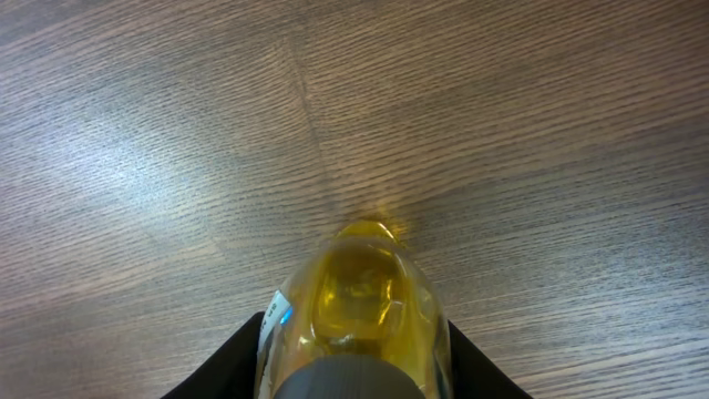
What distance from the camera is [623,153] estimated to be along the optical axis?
178 millimetres

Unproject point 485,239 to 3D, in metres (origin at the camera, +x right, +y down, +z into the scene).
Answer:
(0.073, 0.022, 0.194)

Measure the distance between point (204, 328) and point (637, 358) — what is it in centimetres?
25.4

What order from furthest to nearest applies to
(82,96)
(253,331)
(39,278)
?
(39,278) > (82,96) > (253,331)

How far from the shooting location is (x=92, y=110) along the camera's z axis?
19.9 cm

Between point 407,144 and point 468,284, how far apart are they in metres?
0.085

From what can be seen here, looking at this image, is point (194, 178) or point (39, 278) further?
point (39, 278)

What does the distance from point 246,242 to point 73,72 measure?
0.433 ft

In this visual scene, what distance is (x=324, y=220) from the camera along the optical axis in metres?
0.200

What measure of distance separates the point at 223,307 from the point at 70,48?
0.548 feet

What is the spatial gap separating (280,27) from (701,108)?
20.7cm

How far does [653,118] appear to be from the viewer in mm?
173

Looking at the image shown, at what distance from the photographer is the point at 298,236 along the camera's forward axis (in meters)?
0.203

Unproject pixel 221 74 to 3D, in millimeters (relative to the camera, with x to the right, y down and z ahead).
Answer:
(-68, -65, 188)

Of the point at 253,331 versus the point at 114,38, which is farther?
the point at 114,38

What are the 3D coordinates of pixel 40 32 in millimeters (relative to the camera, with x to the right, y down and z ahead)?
(-167, -89, 192)

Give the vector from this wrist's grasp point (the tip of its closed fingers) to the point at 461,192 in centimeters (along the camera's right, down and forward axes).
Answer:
(5.8, -3.8, 9.5)

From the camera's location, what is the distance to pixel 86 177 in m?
0.208

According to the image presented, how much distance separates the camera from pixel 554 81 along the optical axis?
6.83 inches

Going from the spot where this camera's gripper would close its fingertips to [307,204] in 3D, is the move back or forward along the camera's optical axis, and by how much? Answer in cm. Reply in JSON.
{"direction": "forward", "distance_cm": 10.4}

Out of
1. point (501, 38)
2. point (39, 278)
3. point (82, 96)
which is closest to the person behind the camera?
point (501, 38)

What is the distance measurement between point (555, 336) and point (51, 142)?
1.015 feet

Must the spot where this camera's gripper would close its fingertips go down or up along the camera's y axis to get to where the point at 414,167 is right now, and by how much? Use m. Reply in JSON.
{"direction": "up", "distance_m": 0.051}

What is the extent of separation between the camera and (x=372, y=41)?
177mm

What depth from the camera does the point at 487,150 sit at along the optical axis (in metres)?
0.184

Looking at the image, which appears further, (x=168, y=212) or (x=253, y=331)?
(x=168, y=212)

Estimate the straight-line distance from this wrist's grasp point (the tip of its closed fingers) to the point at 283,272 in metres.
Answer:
0.121
